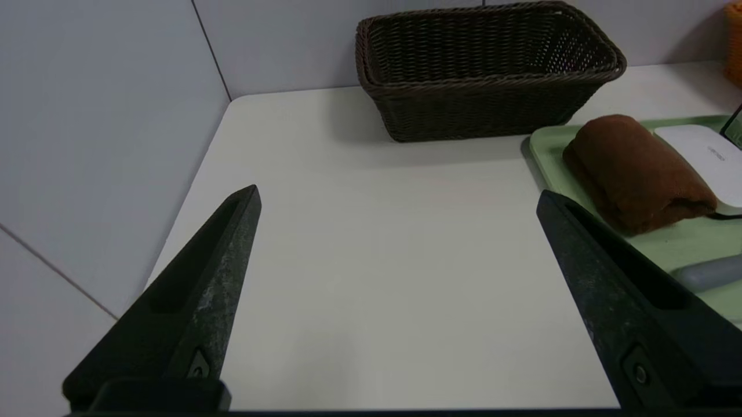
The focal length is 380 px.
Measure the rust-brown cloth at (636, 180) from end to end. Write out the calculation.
True size ≈ 12.8 cm
Opposite edges: (587, 123), (673, 222)
Apparent size = √((673 - 587)² + (222 - 123)²) = 131 px
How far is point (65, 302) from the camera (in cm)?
28.1
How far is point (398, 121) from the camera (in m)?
0.454
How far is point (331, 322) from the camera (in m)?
0.330
